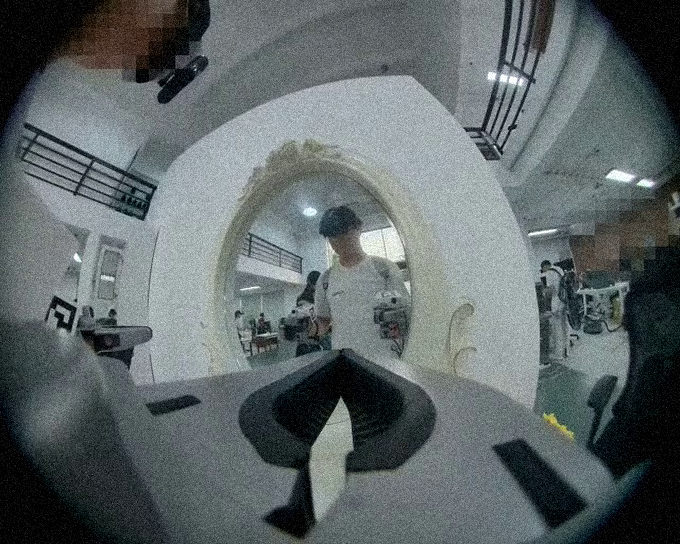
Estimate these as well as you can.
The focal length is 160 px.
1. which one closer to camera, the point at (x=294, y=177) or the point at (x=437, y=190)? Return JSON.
{"result": "point at (x=437, y=190)"}
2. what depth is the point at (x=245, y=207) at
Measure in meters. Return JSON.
{"result_m": 0.389}
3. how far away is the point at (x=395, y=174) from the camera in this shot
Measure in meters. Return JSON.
{"result_m": 0.282}
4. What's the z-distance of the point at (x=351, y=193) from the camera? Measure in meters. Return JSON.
{"result_m": 0.312}
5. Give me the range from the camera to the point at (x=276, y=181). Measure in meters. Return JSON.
{"result_m": 0.371}
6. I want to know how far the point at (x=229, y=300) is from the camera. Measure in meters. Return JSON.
{"result_m": 0.373}
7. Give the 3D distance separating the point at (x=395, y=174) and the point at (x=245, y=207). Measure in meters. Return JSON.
{"result_m": 0.383}
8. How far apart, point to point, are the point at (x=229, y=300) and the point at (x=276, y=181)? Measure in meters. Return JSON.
{"result_m": 0.337}
